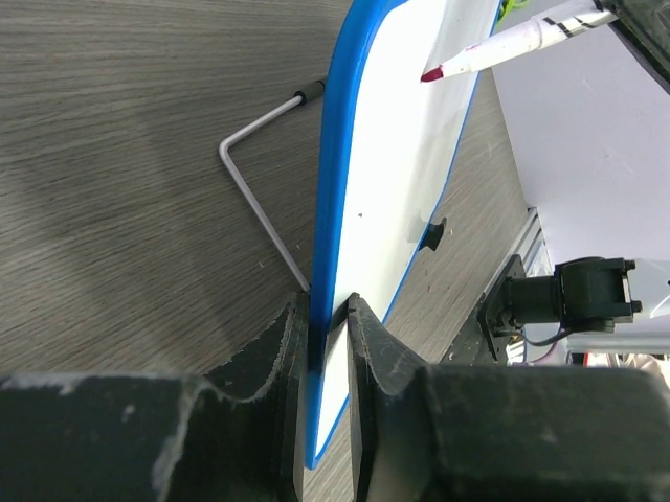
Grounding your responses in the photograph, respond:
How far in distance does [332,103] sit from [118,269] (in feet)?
0.460

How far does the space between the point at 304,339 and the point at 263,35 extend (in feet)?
0.800

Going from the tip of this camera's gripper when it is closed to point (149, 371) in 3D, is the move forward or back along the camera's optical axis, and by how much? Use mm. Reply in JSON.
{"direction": "forward", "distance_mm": 34}

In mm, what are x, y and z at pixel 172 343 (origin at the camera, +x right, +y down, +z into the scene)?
(-78, 43, 194)

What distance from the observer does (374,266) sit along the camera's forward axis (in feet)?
0.569

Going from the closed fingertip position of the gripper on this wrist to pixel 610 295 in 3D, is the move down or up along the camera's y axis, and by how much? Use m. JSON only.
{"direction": "down", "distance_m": 0.029}

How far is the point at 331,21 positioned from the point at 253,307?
9.96 inches

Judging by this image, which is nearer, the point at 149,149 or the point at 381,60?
the point at 381,60

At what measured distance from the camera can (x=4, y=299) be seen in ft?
0.486

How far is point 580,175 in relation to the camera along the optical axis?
715mm

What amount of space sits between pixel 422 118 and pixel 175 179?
12.6 cm

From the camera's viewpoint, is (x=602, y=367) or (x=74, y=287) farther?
(x=74, y=287)

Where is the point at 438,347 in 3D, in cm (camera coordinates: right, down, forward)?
(10.1, 9.3, 40.6)

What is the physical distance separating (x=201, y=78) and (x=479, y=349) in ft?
1.359

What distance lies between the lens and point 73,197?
17.1 cm

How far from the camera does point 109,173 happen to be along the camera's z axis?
7.23 inches

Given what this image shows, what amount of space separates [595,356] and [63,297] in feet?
2.869

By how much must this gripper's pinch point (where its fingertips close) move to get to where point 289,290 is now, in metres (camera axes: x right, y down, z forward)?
(-0.026, 0.005, 0.109)

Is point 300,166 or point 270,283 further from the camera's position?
point 300,166

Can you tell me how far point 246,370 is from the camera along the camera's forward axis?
7.9 cm

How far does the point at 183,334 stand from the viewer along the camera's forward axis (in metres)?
0.199

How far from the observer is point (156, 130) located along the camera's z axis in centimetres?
20.4

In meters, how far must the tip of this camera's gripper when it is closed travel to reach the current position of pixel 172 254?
0.094

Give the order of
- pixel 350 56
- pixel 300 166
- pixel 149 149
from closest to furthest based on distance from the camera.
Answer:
pixel 350 56, pixel 149 149, pixel 300 166

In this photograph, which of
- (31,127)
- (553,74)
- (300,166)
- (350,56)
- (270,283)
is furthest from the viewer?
(553,74)

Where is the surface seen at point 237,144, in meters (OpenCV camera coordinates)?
(-0.059, -0.064, 0.243)

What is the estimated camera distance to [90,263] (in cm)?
17.2
